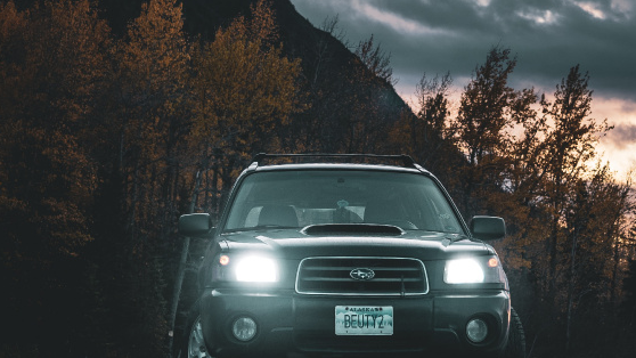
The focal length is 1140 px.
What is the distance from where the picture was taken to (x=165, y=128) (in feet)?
164

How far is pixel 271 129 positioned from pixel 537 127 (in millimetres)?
11531

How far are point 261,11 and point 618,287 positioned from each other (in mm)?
39366

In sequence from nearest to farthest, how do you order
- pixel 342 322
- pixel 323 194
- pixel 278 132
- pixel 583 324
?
pixel 342 322 < pixel 323 194 < pixel 583 324 < pixel 278 132

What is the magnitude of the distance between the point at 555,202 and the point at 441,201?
3809 cm

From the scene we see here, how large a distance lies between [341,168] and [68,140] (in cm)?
3384

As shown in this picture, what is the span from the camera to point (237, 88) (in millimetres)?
49721

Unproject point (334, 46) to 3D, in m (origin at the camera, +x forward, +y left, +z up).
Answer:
(58.64, -0.86, 6.82)

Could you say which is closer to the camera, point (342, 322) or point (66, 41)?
point (342, 322)

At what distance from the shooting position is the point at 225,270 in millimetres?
8769

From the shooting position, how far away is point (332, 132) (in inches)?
1961

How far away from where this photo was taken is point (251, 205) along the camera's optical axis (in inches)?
404

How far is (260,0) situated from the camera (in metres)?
51.2

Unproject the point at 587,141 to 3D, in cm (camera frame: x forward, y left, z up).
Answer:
(4720, -1118, 153)

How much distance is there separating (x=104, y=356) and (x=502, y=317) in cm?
3896

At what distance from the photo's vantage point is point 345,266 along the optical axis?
8630 mm

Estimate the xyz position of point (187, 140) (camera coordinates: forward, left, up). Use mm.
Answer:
(50232, 5737, 1677)

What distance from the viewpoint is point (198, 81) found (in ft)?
165

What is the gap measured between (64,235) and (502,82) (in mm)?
17989

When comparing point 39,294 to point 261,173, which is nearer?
point 261,173

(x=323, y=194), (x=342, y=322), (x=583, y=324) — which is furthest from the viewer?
(x=583, y=324)

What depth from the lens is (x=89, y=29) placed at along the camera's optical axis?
4680 cm
